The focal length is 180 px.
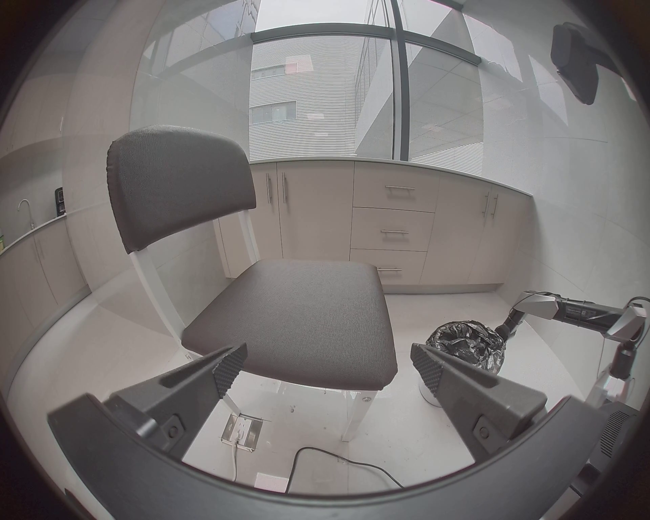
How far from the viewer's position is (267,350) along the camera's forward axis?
0.784 feet

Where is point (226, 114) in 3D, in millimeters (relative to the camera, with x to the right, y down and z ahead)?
(-636, -938, 834)

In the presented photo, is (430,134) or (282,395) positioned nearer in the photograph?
(282,395)

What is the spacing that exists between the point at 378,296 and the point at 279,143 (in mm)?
1349

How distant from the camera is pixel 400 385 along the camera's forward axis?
568 millimetres

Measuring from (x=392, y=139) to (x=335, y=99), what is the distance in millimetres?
524

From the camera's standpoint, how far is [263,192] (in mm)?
826

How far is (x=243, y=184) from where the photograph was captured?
429 mm

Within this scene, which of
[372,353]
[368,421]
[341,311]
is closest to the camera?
[372,353]

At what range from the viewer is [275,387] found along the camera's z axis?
1.860ft

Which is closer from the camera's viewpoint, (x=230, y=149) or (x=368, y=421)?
(x=230, y=149)

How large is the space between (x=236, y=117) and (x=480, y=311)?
2.122m

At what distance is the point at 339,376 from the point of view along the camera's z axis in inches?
8.37

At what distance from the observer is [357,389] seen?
0.213 meters

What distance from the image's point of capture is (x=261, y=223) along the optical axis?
898mm

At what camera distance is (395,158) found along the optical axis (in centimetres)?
115.4

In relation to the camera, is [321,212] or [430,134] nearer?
[321,212]

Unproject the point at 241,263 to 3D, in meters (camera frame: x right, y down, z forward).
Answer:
(-0.504, 0.021, 0.997)

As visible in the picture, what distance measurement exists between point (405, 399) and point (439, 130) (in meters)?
1.665

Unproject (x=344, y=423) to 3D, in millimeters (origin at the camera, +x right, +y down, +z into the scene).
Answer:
(63, 538, 451)

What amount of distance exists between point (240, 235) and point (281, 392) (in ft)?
2.618

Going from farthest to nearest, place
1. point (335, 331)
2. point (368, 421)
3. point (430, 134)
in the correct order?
point (430, 134) > point (368, 421) > point (335, 331)

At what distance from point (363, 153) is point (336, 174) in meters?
0.621
